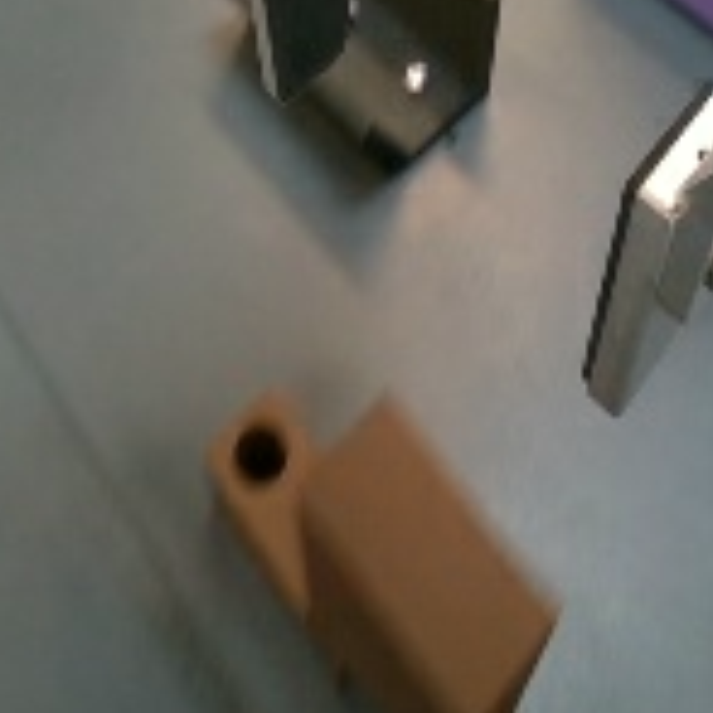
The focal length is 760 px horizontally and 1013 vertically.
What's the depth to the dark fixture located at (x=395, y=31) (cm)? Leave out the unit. 39.6
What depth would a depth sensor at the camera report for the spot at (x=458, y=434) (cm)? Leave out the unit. 30.5
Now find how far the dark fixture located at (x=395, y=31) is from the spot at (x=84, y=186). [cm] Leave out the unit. 16.6
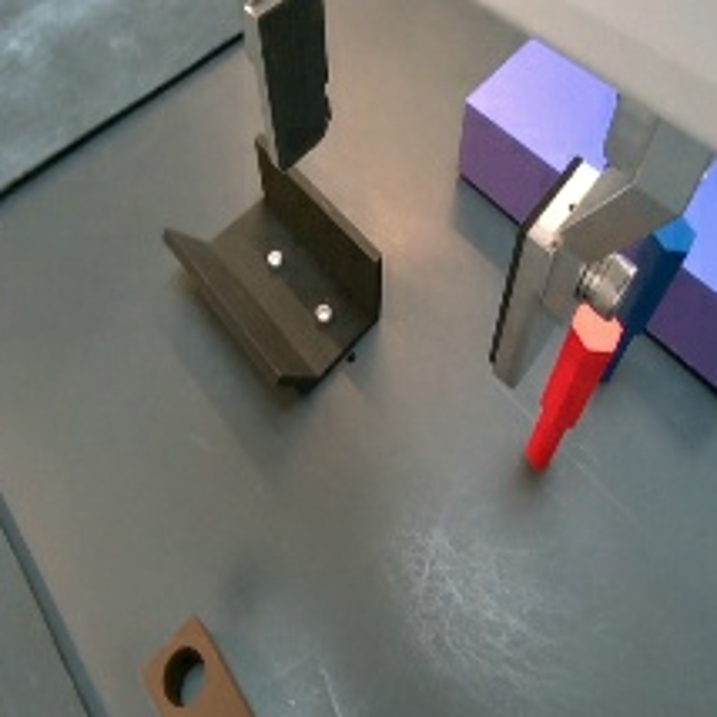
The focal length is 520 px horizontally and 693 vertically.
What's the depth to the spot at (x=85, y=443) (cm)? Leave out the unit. 32.7
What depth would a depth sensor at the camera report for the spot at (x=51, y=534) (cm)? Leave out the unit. 30.5
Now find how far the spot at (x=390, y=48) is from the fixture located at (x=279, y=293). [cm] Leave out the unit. 23.7
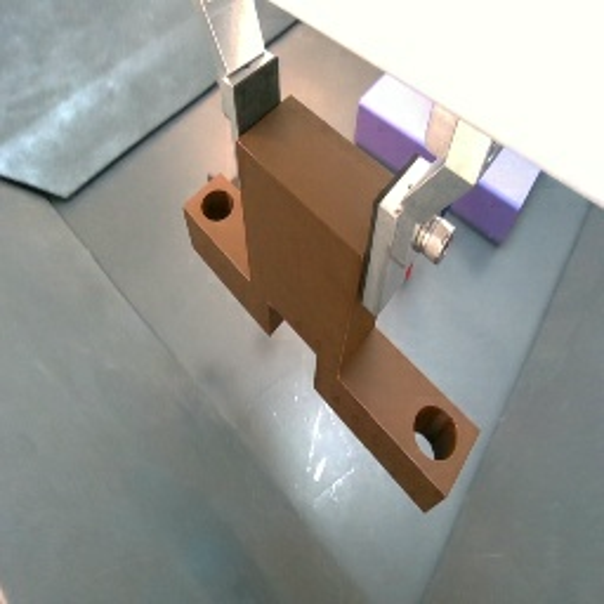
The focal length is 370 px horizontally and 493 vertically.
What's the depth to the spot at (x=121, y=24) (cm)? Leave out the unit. 52.7
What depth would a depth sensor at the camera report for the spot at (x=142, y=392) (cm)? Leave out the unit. 33.6
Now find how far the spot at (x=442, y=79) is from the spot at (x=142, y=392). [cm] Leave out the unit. 32.7
